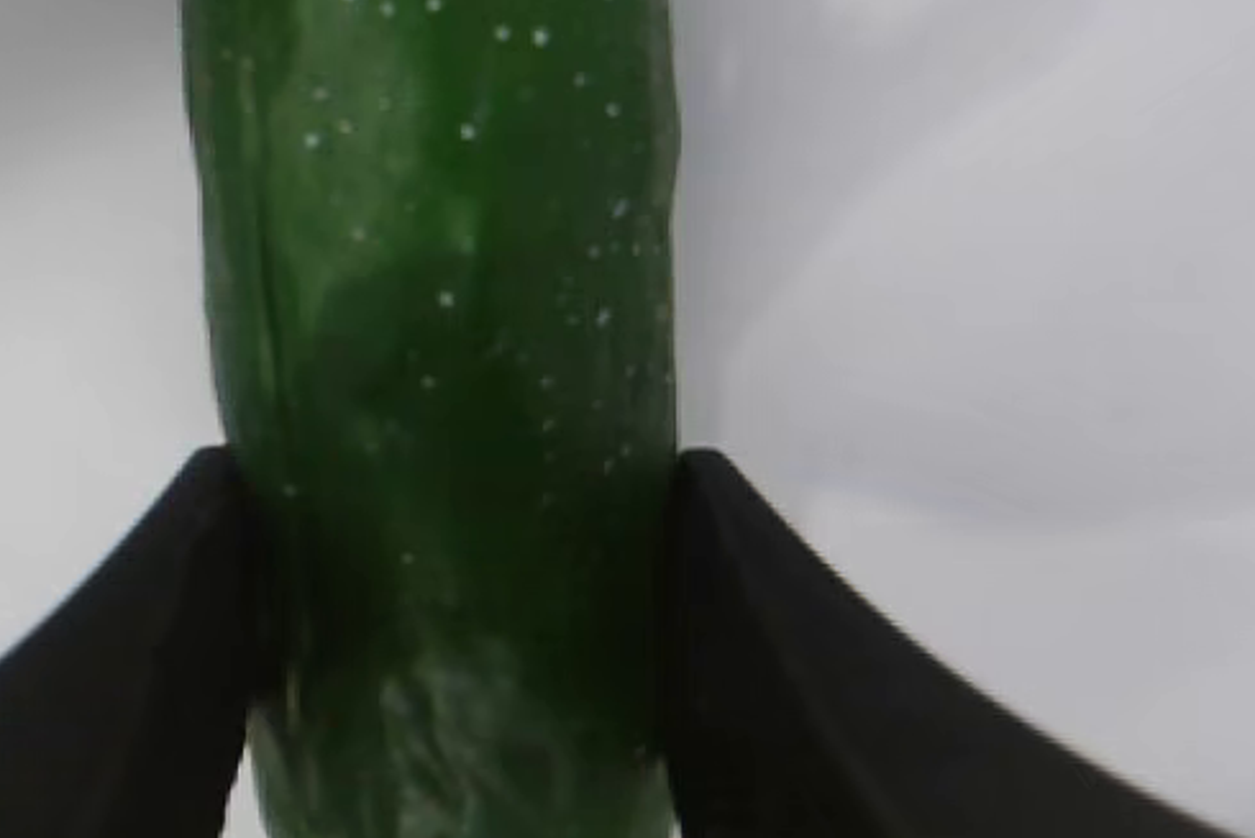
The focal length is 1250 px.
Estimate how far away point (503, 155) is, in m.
0.10
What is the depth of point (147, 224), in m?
0.14
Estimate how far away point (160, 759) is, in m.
0.08
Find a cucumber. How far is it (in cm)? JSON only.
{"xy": [429, 34], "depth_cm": 9.4}
